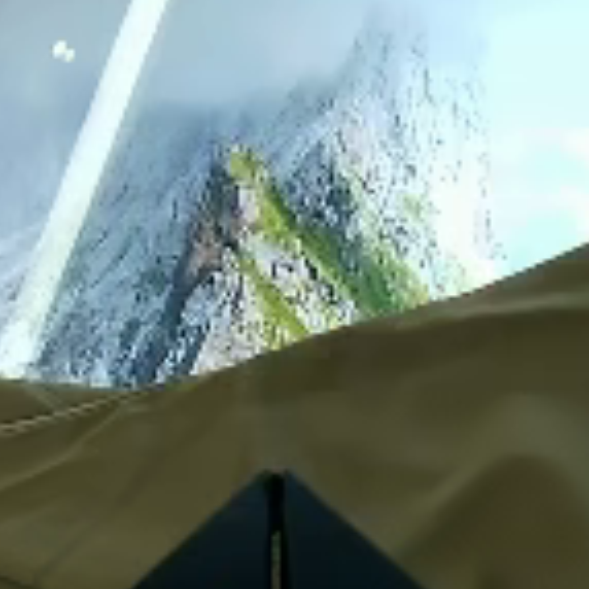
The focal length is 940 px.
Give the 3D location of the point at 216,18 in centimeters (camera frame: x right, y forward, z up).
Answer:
(-6.1, 74.5, 21.1)

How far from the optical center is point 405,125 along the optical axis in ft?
2.075

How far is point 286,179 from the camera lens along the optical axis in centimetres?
66.0

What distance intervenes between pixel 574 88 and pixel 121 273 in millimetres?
329

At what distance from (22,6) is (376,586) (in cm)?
83.1

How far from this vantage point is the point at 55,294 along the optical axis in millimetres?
715

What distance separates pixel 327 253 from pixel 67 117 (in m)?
0.286

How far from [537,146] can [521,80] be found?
0.049m

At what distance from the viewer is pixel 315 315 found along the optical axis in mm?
608

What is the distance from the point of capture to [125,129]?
2.447 feet

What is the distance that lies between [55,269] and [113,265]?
5.5cm

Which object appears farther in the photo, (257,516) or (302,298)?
(302,298)

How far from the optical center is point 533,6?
622mm

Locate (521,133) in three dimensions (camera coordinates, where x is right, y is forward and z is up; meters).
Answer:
(0.137, 0.594, 0.097)

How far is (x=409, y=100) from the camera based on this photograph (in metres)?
0.637

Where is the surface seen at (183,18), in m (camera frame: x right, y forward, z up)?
(-0.088, 0.761, 0.216)

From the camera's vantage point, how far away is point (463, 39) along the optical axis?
638 mm

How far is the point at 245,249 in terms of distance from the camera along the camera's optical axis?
65.2 cm

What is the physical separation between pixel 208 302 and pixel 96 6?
31.5 centimetres

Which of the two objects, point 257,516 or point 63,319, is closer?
point 257,516
